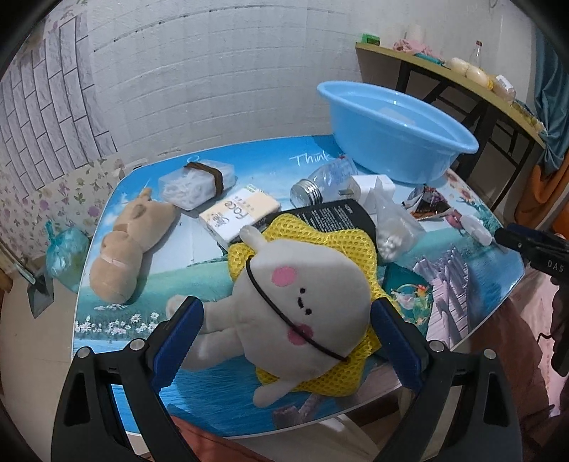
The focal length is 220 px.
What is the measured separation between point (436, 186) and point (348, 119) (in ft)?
0.566

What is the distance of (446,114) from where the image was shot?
0.869ft

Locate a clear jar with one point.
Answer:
(324, 185)

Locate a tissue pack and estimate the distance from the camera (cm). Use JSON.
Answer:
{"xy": [238, 213], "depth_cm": 18.7}

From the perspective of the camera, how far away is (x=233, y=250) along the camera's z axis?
0.460 feet

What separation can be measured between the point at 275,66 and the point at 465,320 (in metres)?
0.773

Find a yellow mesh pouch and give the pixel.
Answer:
[331, 242]

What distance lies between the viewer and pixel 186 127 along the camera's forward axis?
0.615 metres

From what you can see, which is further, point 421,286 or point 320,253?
point 421,286

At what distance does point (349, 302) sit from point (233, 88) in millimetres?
719

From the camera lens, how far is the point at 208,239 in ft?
0.644

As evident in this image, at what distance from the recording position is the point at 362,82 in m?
0.653

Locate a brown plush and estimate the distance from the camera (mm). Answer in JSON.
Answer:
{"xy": [128, 245], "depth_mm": 146}

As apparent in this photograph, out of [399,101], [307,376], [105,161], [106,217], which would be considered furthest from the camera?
[105,161]

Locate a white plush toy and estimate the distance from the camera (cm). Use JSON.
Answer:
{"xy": [302, 299], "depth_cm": 9.8}

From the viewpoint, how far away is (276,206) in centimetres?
19.4

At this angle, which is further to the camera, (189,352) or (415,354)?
(189,352)

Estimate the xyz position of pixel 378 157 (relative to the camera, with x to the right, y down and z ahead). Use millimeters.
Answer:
(113, -99, 238)

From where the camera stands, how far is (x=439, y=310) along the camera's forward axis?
0.150 meters

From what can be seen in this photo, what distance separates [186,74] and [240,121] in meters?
0.261

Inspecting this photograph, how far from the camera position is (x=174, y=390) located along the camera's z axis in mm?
111

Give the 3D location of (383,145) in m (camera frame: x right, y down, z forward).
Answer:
(0.114, -0.107, 0.219)

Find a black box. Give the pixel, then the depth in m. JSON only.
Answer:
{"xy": [338, 217], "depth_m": 0.183}
